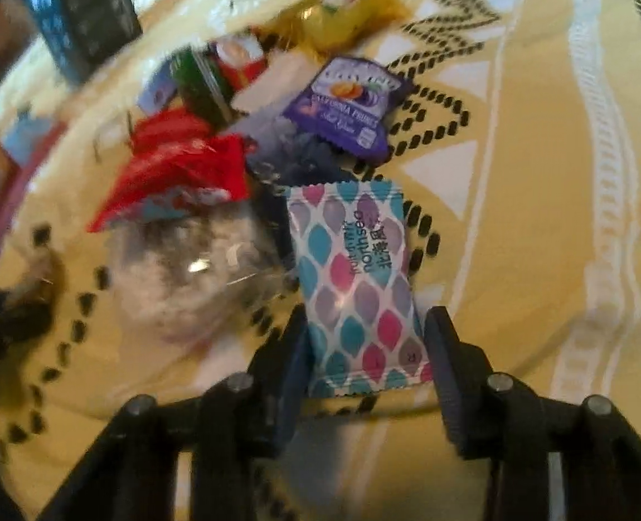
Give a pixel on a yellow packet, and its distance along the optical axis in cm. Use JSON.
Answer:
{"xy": [343, 10], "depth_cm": 17.8}

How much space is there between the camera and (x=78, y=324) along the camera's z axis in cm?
15.5

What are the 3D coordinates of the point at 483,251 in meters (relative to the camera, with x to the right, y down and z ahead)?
(0.062, -0.003, 0.120)

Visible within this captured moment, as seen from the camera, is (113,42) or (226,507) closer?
(226,507)

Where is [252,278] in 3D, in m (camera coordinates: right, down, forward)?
(-0.026, 0.007, 0.129)

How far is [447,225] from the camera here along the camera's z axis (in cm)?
12.8

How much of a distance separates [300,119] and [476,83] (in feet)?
0.339

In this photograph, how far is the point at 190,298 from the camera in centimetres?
12.4

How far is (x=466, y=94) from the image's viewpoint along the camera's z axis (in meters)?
0.156

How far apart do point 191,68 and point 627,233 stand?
0.233m

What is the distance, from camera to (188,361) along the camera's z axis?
13.1cm

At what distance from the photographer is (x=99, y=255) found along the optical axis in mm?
171

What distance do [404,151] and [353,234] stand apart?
2.33 inches

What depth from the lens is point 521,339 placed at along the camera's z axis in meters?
0.103

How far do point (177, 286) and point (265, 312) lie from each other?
0.121 ft

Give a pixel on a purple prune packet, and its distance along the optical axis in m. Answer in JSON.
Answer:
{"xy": [348, 105], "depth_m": 0.143}

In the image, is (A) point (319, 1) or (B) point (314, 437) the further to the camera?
(A) point (319, 1)

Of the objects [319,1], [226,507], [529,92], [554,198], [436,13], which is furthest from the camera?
[436,13]

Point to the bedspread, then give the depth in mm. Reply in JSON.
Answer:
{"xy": [566, 160], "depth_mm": 125}

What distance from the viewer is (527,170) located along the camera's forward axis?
129 millimetres
